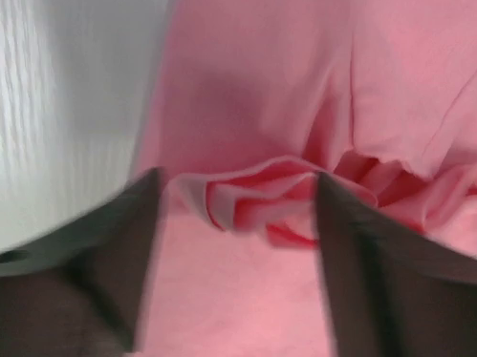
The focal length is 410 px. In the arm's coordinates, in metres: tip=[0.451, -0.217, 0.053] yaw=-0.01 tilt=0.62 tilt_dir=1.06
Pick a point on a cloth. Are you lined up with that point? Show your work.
Cloth: pixel (386, 22)
Spot straight below the gripper: (216, 152)
Error right in the image ≈ 0.072 m
Error up in the image ≈ 0.053 m
Image right, in the arm's axes = (cos(yaw), sin(yaw)) = (cos(-0.01), sin(-0.01)) = (1.000, -0.010)
Image up, in the arm's axes = (-sin(yaw), cos(yaw)) = (0.010, 1.000)
Move = error right × image right + error up × image up = 0.072 × (1.000, -0.010) + 0.053 × (0.010, 1.000) = (0.073, 0.052) m
New position = tip + move = (0.451, -0.217) + (0.073, 0.052) = (0.524, -0.165) m
Length of the move = √(0.073² + 0.052²) = 0.090 m
Lined up (within 0.02 m)? 0.090 ≥ 0.02, so no
